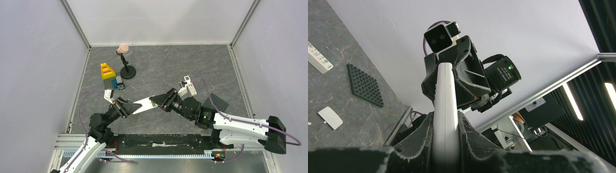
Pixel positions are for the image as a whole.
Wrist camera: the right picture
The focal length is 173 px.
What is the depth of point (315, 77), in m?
0.402
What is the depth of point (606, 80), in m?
2.614
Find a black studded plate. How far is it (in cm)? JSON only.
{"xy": [365, 85], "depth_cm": 56.8}
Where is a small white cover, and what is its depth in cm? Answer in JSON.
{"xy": [330, 117], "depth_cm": 37.0}
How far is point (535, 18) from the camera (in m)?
0.788
